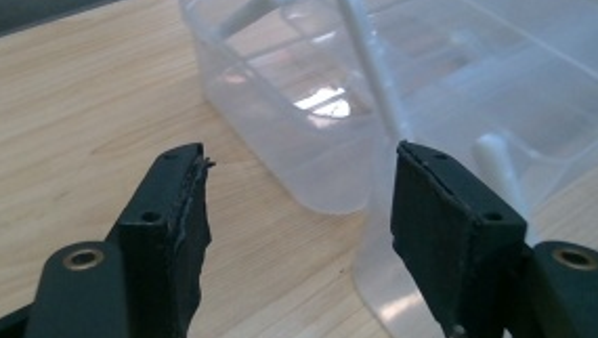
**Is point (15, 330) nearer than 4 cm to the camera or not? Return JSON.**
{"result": false}

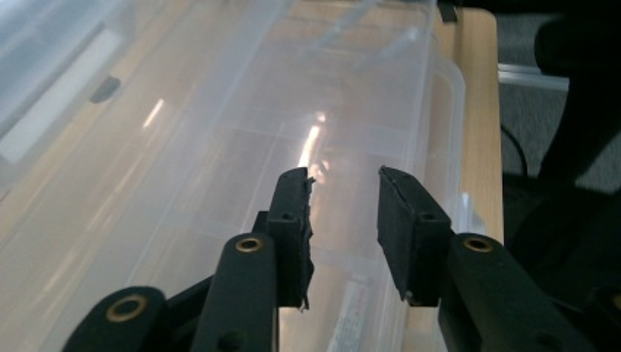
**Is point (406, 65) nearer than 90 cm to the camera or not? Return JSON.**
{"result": true}

